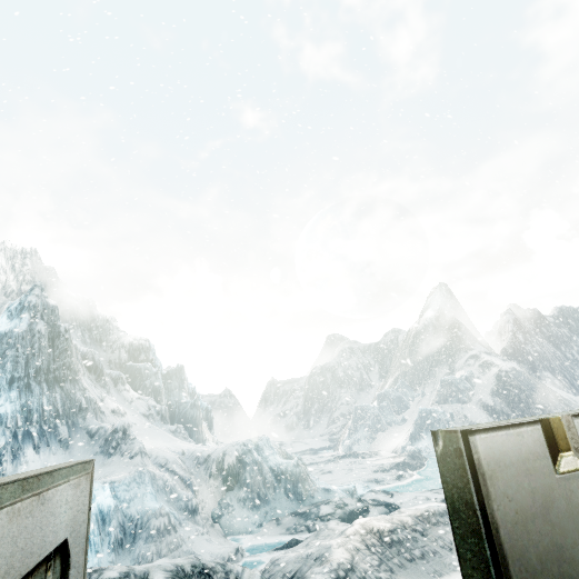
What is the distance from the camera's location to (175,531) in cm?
1732

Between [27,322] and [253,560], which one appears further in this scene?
[27,322]

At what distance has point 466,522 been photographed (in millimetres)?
998

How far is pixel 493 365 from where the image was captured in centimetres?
6001

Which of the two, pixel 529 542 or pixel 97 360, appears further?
pixel 97 360

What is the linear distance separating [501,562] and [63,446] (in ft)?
97.9

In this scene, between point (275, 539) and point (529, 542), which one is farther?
point (275, 539)

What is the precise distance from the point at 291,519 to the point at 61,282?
40968 mm

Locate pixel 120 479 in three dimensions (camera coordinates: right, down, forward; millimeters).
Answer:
(-9113, 10363, 19462)

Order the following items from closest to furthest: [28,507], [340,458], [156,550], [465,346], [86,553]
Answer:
[28,507], [86,553], [156,550], [340,458], [465,346]

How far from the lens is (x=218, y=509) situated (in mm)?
23330

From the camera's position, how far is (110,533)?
1657 centimetres

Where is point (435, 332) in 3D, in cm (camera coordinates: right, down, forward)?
(3247, 981, 7762)

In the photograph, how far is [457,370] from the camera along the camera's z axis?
2508 inches

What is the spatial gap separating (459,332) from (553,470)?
7949cm

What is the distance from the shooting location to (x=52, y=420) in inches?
987

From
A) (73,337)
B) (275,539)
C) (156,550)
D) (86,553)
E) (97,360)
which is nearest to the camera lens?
(86,553)

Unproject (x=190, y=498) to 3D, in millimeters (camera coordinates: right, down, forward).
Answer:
(-5700, 12208, 20702)

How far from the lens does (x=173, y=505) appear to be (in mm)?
20150

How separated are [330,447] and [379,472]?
38742 mm

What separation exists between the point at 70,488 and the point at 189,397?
47.6 m

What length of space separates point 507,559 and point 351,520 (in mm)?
24536

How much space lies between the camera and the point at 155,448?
27.0 meters
